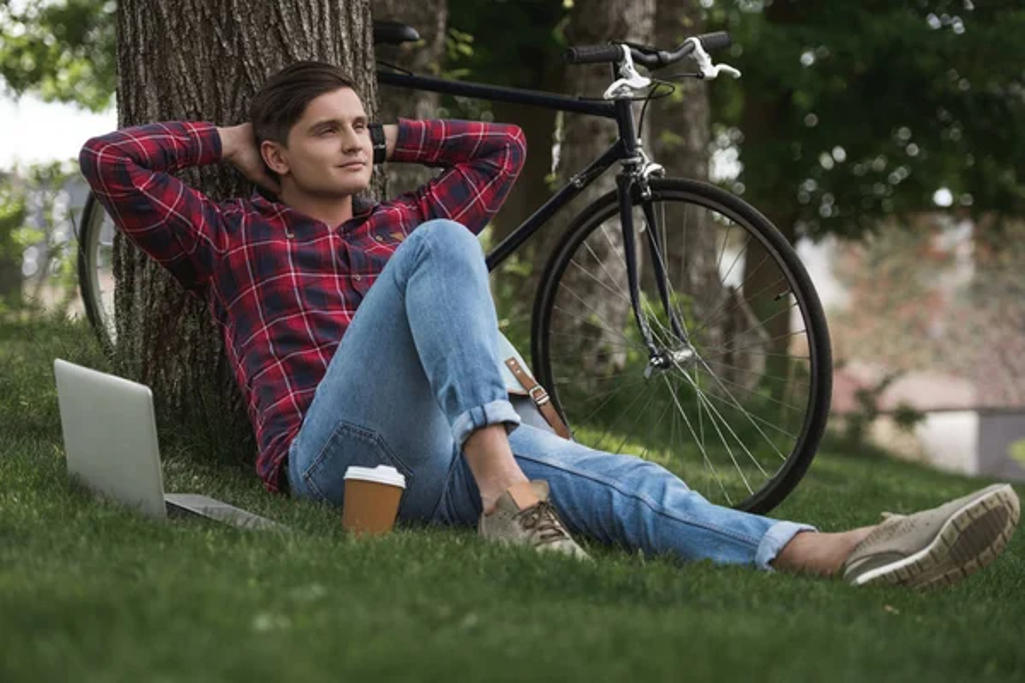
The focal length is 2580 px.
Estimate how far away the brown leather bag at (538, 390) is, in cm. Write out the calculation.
Opposite edges: (508, 354), (570, 439)
Physical size: about 24.1 cm
Size in the image = sqrt((570 - 508)^2 + (439 - 354)^2) = 105 px
Distance from the camera = focal length * physical size / size in the image = 2580 * 24.1 / 105 = 592.2 cm
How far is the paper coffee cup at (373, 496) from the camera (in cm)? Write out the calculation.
Opposite edges: (378, 465), (378, 535)
Physical size: about 13.3 cm
Size in the image = 535 - 465 = 70 px
Distance from the camera = focal length * physical size / size in the image = 2580 * 13.3 / 70 = 490.2 cm
